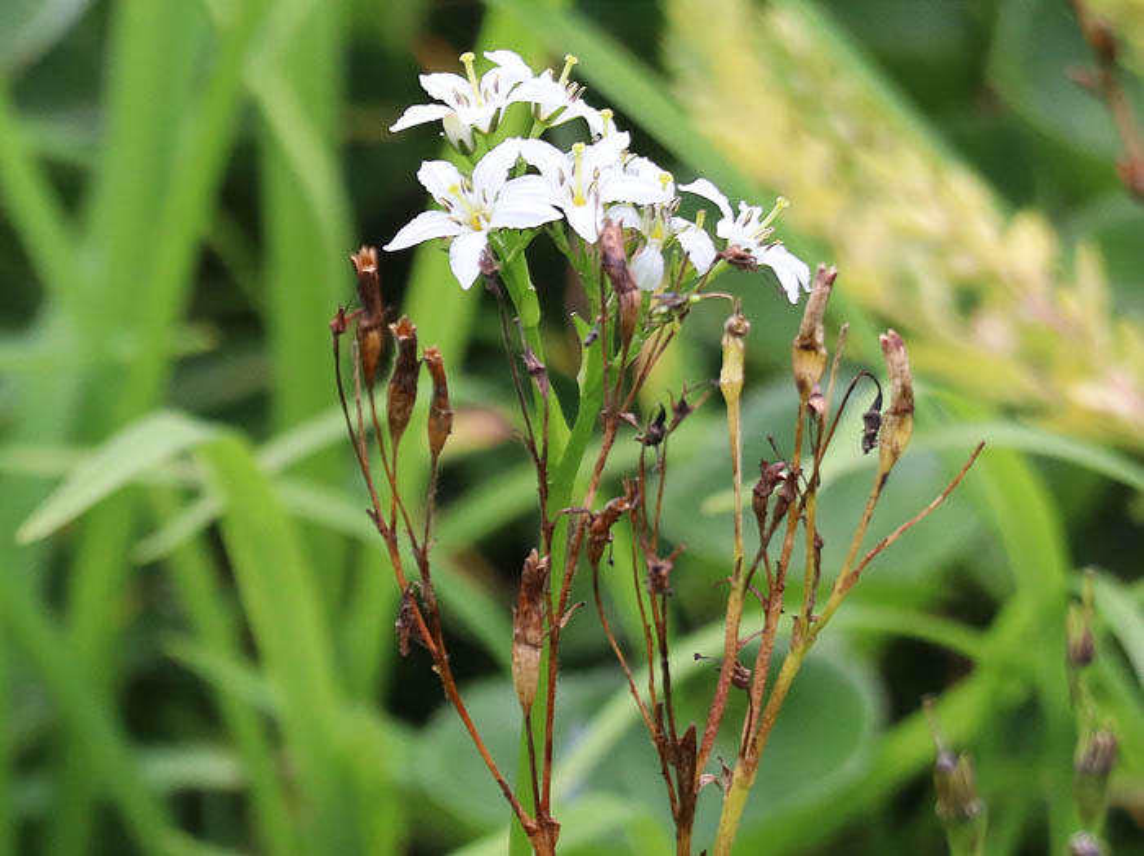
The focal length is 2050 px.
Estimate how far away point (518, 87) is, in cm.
17.5
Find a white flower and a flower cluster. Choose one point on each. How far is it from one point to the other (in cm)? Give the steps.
White flower: at (476, 208), depth ≈ 17.0 cm
Flower cluster: at (567, 185), depth ≈ 16.8 cm
Offset across the image ≈ 0.8 cm
Depth offset = 17.0 − 16.8 = 0.2 cm
Distance = √(offset across the image² + depth offset²) = √(0.8² + 0.2²) = 0.8 cm
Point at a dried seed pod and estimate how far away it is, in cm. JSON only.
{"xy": [530, 628], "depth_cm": 16.1}
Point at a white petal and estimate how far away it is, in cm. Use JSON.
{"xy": [424, 231], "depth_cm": 16.8}
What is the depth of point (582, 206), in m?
0.167
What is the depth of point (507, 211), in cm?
16.5
